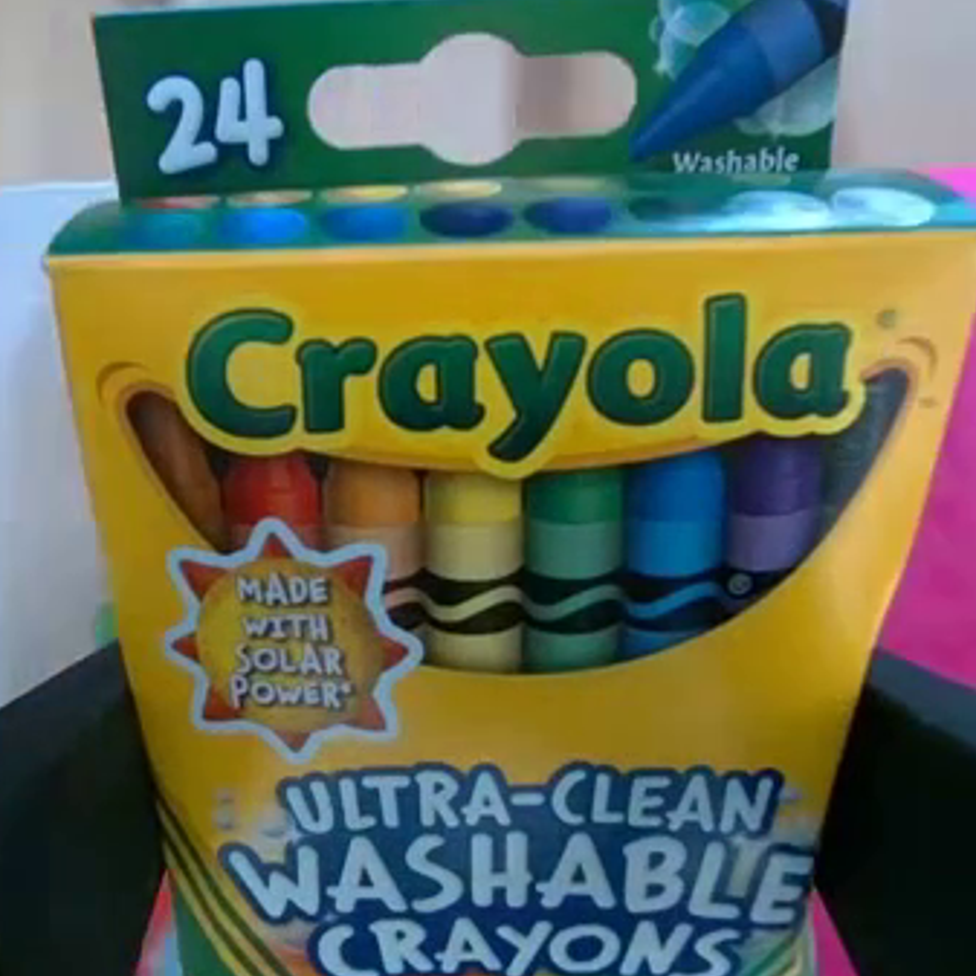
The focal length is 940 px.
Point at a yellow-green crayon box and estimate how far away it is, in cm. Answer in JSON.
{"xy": [511, 415], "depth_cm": 6.9}
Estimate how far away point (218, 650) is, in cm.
7.7
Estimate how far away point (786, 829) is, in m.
0.081
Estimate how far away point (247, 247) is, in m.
0.067
